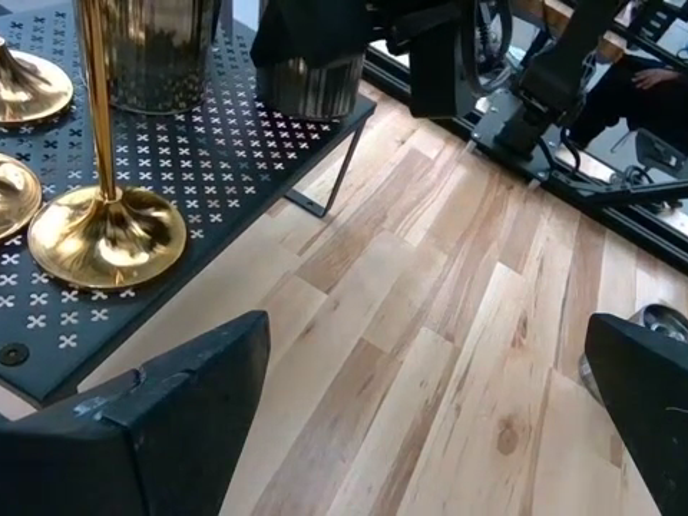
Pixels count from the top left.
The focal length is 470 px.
1. What's the front-to-back distance from the spot at x=611, y=323 to the flared gold bases at x=106, y=237, relative to the camera?
13.1cm.
2. What's the front-to-back distance from the spot at x=122, y=297 to the spot at x=654, y=224, relative to the camera?
47.2cm.
3. What's the front-to-back distance from the spot at x=658, y=416 to the spot at x=211, y=40, relative to the camera?
23.4cm.
4. Who's farther from the camera here, the spot at x=347, y=313 or the spot at x=631, y=373?
The spot at x=347, y=313.
5. Please compute the straight-line distance between the spot at x=631, y=373 and the flared gold bases at x=106, y=237.
21.7cm.
6. what's the real distance the spot at x=211, y=40 to the spot at x=654, y=224
70.1cm.
